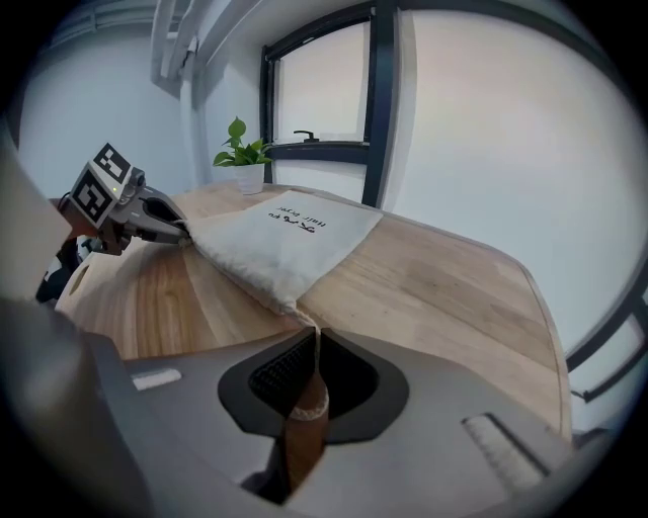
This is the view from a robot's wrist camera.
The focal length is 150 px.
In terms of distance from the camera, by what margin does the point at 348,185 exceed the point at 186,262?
Around 0.611 metres, I think.
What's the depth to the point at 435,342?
0.101 metres or so.
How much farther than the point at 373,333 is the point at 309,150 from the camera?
Estimated 0.693 metres.
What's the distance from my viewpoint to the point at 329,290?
0.148 metres, roughly.
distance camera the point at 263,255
That's 0.168 metres.
